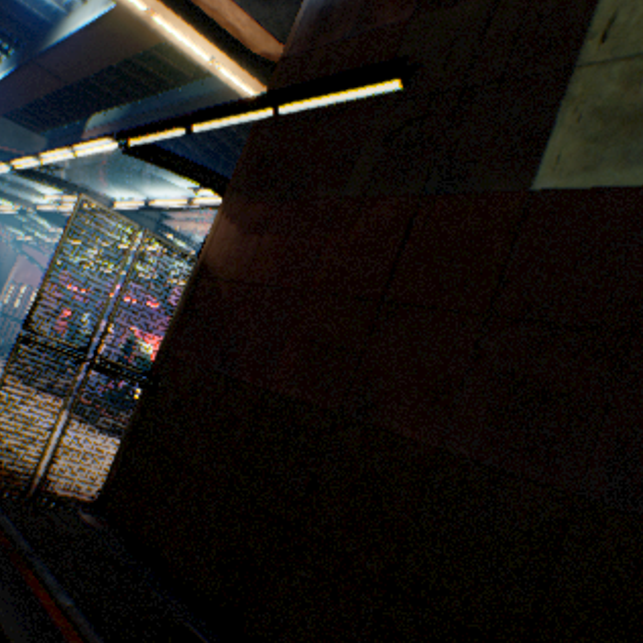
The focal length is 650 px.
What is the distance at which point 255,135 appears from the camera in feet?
39.8

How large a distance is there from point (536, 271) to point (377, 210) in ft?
8.76

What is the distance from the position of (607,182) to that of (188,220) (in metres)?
43.8

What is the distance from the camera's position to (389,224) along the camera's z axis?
28.9ft

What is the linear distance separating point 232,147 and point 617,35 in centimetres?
2912

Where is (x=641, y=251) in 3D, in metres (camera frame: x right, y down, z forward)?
(2.91, -0.64, 6.44)

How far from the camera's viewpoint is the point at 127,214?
1983 cm

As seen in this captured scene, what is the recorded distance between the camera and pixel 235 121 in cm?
936

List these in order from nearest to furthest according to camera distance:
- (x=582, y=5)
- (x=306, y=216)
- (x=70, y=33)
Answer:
(x=582, y=5), (x=306, y=216), (x=70, y=33)

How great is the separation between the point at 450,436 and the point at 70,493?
7.66 meters

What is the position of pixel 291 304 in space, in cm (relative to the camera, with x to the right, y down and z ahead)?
(-48, -25, 956)

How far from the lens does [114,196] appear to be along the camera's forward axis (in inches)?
1908

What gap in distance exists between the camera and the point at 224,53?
20.0m

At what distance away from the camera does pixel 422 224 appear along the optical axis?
8.42m

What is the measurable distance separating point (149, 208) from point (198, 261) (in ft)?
21.4

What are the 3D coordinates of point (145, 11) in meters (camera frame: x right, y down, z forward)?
(-5.23, -9.07, 18.80)

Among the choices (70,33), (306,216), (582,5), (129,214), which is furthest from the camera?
(70,33)

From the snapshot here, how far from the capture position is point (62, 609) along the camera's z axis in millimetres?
6527

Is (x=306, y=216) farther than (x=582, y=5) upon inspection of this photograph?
Yes

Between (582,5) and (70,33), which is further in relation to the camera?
(70,33)

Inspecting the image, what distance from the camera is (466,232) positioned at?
790 cm

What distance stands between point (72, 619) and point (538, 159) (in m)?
7.04
